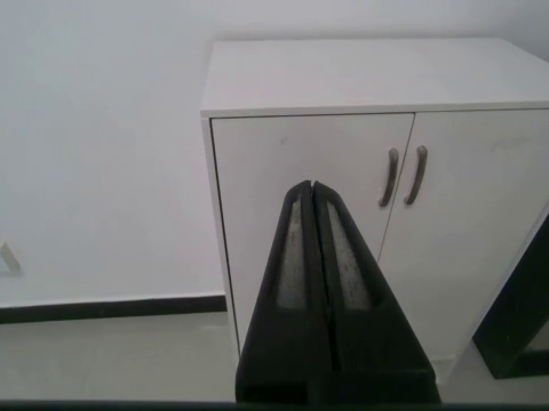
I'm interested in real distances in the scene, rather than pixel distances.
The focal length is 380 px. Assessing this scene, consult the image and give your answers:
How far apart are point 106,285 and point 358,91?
75.1 centimetres

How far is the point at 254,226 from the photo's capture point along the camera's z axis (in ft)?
1.51

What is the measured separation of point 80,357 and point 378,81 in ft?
2.89

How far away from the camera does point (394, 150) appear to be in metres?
0.41

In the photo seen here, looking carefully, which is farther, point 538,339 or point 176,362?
point 176,362

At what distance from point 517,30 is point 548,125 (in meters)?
0.27

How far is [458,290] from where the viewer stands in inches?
23.30

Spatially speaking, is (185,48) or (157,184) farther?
(157,184)

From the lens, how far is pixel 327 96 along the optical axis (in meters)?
0.38

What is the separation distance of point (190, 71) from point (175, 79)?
27 millimetres

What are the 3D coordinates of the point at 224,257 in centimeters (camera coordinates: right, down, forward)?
(-6.5, 6.8, 48.6)

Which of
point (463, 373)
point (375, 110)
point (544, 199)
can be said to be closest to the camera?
point (375, 110)

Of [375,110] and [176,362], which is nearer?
[375,110]

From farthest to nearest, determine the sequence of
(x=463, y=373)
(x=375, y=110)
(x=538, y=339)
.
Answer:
1. (x=463, y=373)
2. (x=538, y=339)
3. (x=375, y=110)

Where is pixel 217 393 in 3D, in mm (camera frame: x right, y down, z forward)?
(-123, 409, 806)

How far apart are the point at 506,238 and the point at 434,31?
0.33m

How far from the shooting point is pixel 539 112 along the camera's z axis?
0.40m

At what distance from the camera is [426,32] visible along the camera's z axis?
57.3 centimetres

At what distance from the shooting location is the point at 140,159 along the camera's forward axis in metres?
0.67

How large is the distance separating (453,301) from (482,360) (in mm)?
381

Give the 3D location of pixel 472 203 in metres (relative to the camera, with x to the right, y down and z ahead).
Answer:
(0.256, -0.002, 0.475)

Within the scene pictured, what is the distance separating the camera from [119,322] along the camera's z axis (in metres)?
0.93

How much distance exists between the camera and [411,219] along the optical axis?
0.48 m
